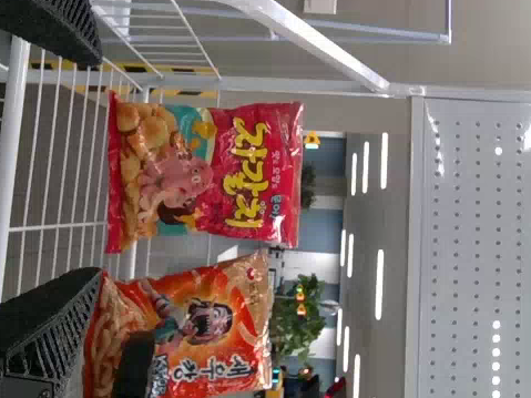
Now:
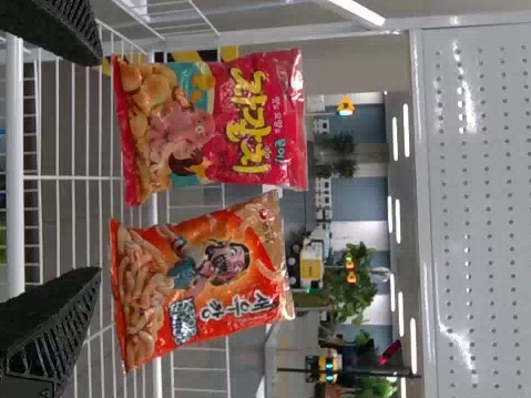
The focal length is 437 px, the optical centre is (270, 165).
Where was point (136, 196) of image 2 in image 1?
[118, 243]
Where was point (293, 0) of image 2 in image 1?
[278, 38]
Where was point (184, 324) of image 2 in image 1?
[155, 383]
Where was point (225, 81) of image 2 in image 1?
[226, 131]
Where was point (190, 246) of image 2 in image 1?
[172, 306]
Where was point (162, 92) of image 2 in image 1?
[159, 136]
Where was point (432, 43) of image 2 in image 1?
[433, 112]
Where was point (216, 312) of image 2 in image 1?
[189, 372]
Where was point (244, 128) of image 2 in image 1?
[242, 181]
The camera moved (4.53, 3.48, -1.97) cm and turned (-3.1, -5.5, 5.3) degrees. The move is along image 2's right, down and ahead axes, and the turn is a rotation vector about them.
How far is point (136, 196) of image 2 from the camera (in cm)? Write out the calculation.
Same point in image 1: (118, 243)
Lens distortion: small
Corrected for the turn = (118, 243) rotated by (3.1, 5.5, -5.3) degrees = (171, 228)
Shift in x = 171 - 136 = 35 px
Pixels from centre = 171 - 270 = -99 px
Depth = (focal length × move right - pixels from centre × move ahead) / shift = (437 × 4.53 - (-99) × (-1.97)) / 35 = (1979.61 - 195.03) / 35 = 1784.58 / 35 = 51.0 cm
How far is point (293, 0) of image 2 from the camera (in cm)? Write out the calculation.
Same point in image 1: (278, 38)
Lens distortion: small
Corrected for the turn = (278, 38) rotated by (3.1, 5.5, -5.3) degrees = (307, 9)
Shift in x = 307 - 293 = 14 px
Pixels from centre = 307 - 270 = 37 px
Depth = (focal length × move right - pixels from centre × move ahead) / shift = (437 × 4.53 - 37 × (-1.97)) / 14 = (1979.61 - (-72.89)) / 14 = 2052.5 / 14 = 146.6 cm
